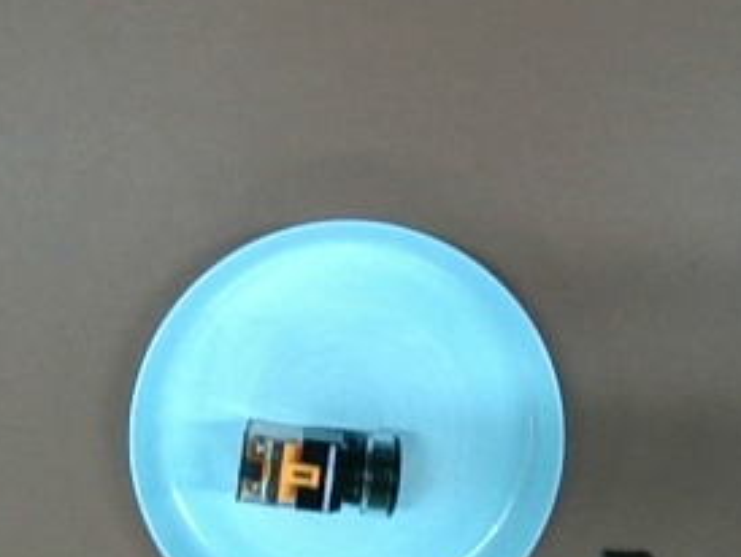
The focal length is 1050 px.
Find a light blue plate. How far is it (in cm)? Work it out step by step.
Location: (336, 323)
Endpoints: (131, 438), (563, 438)
Size in pixels = 563 - 131 = 432 px
True size ≈ 18.7 cm
Distance from the camera = focal length * true size / size in pixels = 1050 * 18.7 / 432 = 45.5 cm
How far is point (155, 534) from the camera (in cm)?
44.8
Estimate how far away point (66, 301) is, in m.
0.47
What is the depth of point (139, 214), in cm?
46.7
